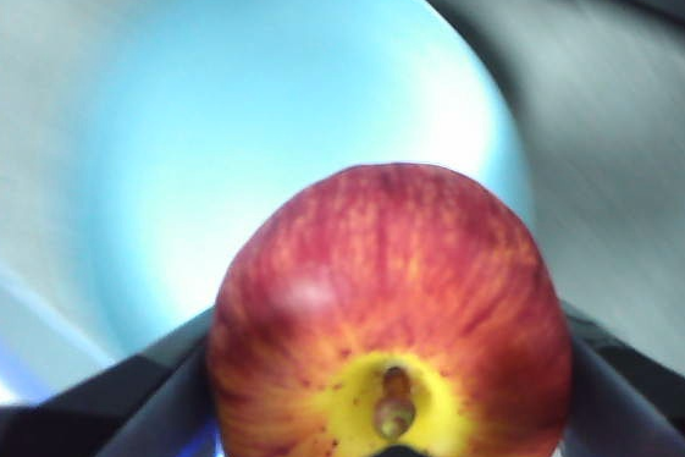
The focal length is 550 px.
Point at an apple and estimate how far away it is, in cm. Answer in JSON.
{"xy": [390, 314], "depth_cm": 7.7}
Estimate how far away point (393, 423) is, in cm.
8.0
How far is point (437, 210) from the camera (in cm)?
8.2
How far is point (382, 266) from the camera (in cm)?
7.7
